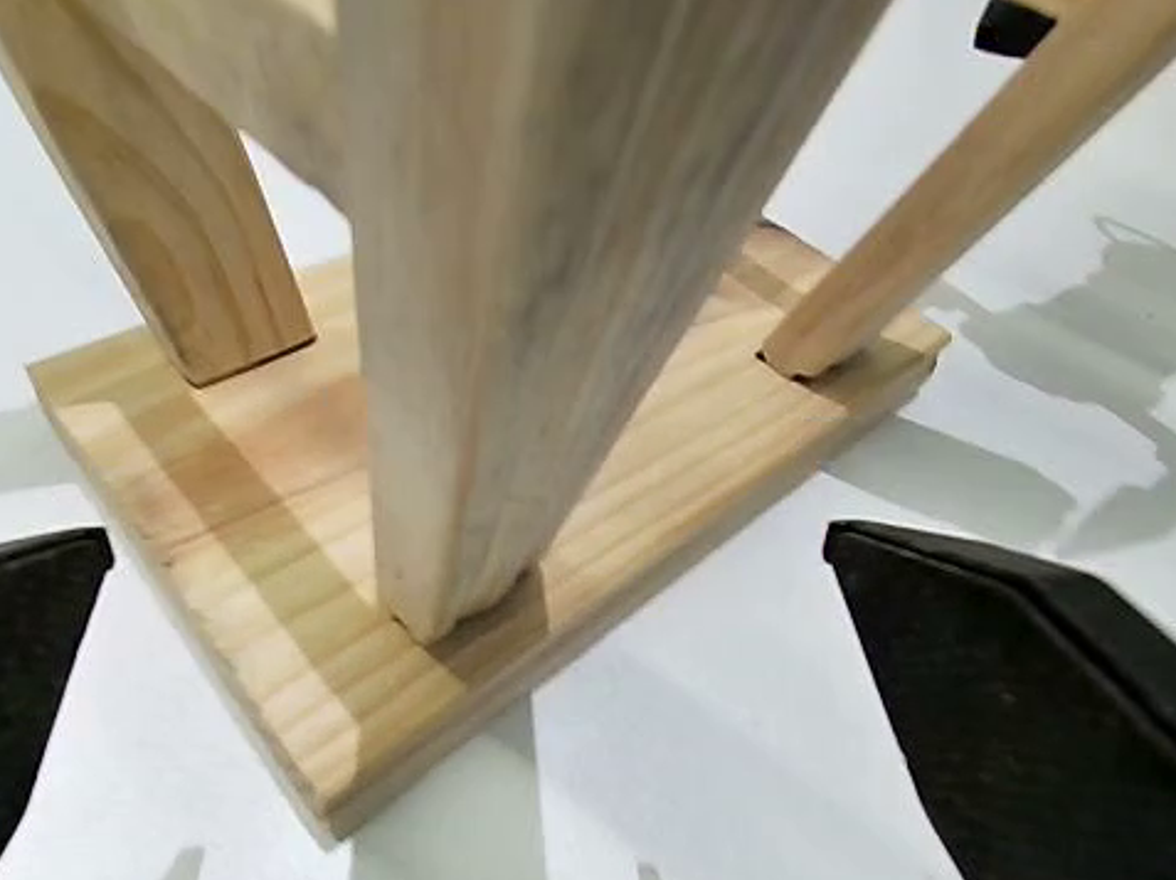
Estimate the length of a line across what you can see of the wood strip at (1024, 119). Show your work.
True size ~ 2.0 cm
Edge pixels: (999, 92), (1062, 159)
Size in the image = sqrt((1062 - 999)**2 + (159 - 92)**2) = 92 px
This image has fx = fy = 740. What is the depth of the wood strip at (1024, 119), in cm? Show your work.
Distance from the camera = focal length * true size / size in the image = 740 * 2.0 / 92 = 16.1 cm
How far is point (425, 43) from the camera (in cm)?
6.1
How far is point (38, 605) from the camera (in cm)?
8.5
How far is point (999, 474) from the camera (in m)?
0.233
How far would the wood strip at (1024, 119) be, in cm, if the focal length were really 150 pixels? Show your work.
Distance from the camera = focal length * true size / size in the image = 150 * 2.0 / 92 = 3.3 cm
